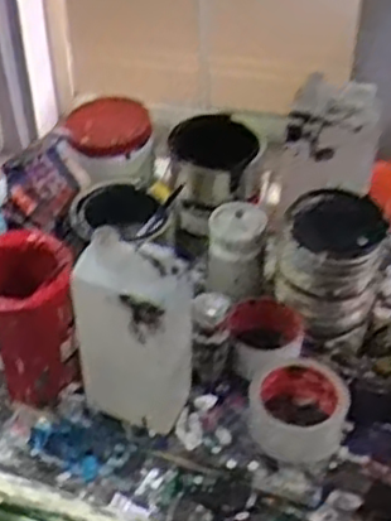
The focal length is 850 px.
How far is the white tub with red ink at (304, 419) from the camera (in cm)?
84.1
